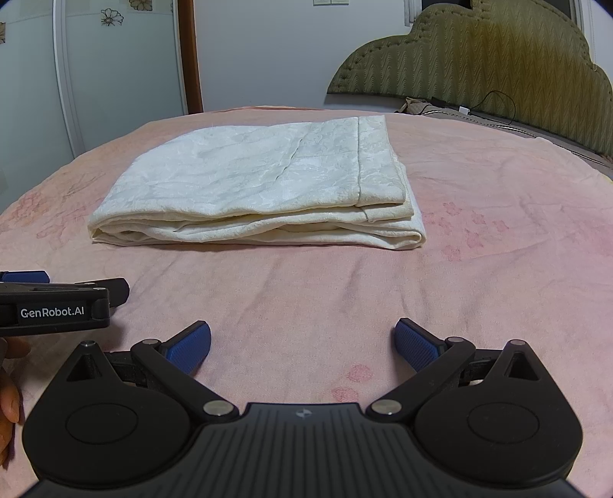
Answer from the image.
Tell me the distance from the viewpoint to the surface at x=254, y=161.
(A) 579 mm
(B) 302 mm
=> B
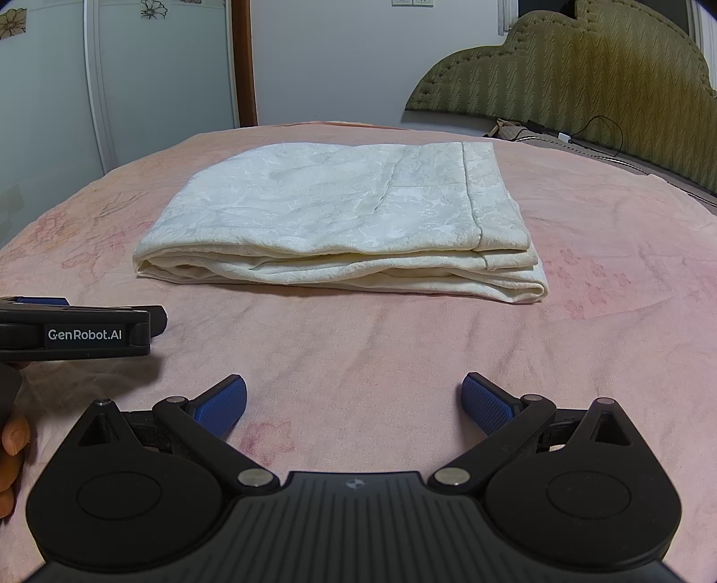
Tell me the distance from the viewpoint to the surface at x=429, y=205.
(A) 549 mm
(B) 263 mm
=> B
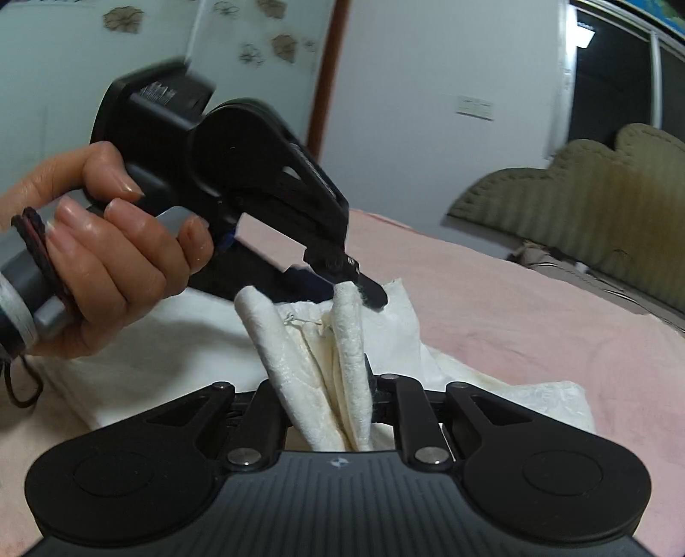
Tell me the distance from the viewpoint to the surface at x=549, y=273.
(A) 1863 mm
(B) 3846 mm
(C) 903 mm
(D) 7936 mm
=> C
